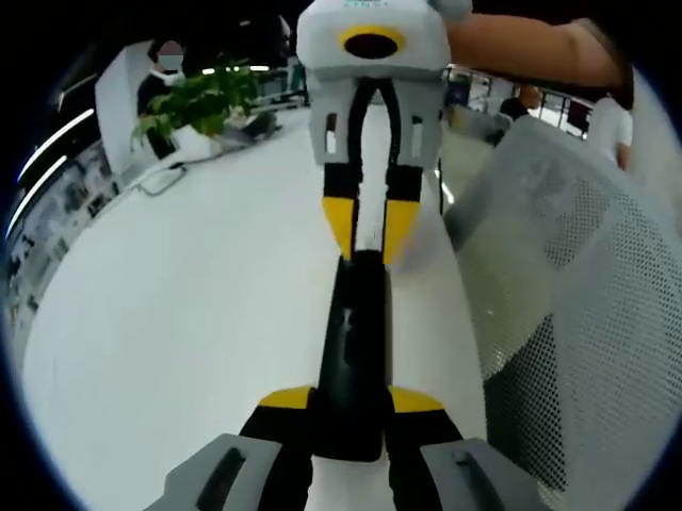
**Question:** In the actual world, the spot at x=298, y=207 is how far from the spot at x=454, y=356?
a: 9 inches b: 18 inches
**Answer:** a

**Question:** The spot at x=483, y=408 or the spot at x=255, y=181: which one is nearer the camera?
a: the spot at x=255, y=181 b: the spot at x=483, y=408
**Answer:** b

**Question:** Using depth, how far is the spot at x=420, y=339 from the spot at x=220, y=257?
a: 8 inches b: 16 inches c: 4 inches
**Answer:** a

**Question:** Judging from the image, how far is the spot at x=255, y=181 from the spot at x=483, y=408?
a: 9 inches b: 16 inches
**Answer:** b

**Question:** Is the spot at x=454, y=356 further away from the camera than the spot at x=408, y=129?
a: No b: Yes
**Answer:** b

